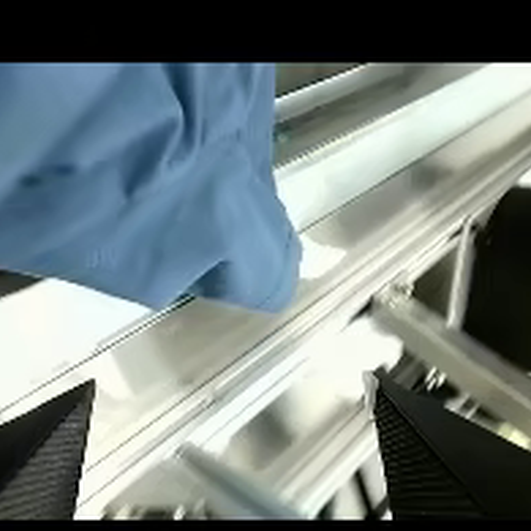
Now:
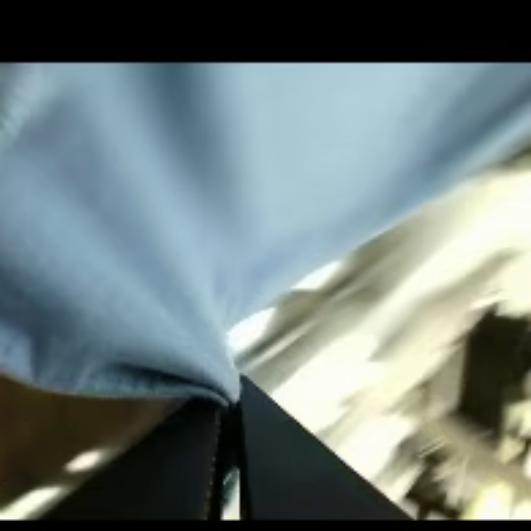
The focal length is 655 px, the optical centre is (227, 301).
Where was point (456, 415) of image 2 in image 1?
[471, 341]
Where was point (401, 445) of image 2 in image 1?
[386, 373]
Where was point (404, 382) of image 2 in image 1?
[400, 277]
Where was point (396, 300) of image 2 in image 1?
[401, 136]
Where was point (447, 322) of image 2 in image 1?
[477, 202]
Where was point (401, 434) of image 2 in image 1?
[388, 357]
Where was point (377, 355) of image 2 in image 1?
[359, 221]
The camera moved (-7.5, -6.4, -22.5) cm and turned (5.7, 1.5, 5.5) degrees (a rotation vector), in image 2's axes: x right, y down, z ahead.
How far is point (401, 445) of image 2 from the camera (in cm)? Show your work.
Same point in image 1: (386, 373)
Lens distortion: small
Corrected for the turn = (386, 373) rotated by (-5.7, -1.5, -5.5) degrees = (380, 424)
Disparity in x = 380 − 401 = -21 px
Pixels from centre = 380 − 227 = 153 px
Depth = (focal length × move right − pixels from centre × move ahead) ÷ disparity = (655 × (-7.5) − 153 × (-22.5)) ÷ (-21) = (-4912.5 − (-3442.5)) ÷ (-21) = -1470 ÷ (-21) = 70.0 cm
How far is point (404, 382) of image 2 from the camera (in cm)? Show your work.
Same point in image 1: (400, 277)
Lens distortion: small
Corrected for the turn = (400, 277) rotated by (-5.7, -1.5, -5.5) degrees = (382, 327)
Disparity in y = 327 − 382 = -55 px
Pixels from centre = 327 − 301 = 26 px
Depth = (focal length × move down − pixels from centre × move ahead) ÷ disparity = (655 × (-6.4) − 26 × (-22.5)) ÷ (-55) = (-4192 − (-585)) ÷ (-55) = -3607 ÷ (-55) = 65.6 cm
